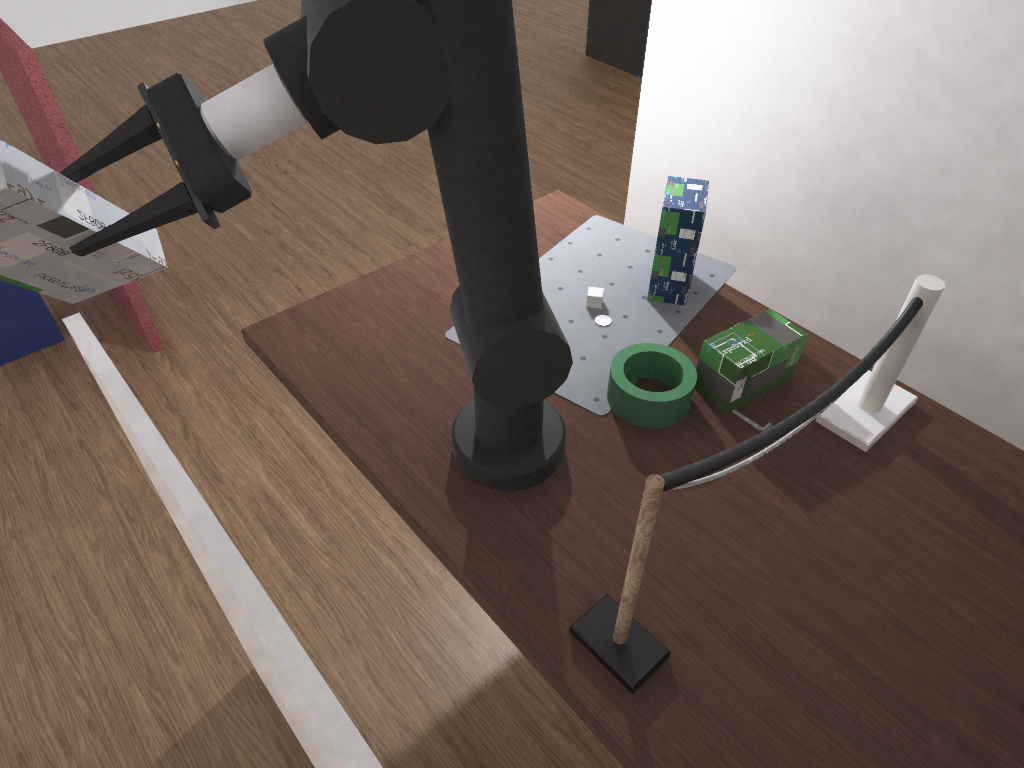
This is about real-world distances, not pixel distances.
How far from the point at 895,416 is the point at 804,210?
451 mm

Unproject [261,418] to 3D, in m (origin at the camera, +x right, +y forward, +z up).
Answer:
(-0.720, 2.067, -0.099)

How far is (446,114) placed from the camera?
0.546 metres

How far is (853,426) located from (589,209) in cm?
60.9

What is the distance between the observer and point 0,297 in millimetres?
2115

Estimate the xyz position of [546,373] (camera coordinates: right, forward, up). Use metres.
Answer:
(0.035, 0.727, 0.011)

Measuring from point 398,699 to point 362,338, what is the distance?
2.815 feet

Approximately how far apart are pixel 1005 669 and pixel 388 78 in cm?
76.0

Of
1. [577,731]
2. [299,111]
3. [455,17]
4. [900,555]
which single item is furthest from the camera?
[577,731]

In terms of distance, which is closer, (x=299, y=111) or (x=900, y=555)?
(x=299, y=111)

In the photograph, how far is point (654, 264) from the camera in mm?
1045

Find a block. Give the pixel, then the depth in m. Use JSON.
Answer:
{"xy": [595, 297], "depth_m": 1.062}

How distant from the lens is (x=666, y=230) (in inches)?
39.50

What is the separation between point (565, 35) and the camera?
14.334 feet

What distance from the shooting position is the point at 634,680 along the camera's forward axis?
658 mm

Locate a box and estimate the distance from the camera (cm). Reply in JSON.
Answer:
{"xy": [678, 239], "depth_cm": 100.8}

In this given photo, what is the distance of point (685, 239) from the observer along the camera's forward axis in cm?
100.6

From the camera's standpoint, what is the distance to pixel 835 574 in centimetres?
75.5

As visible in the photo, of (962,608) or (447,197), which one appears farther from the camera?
(962,608)
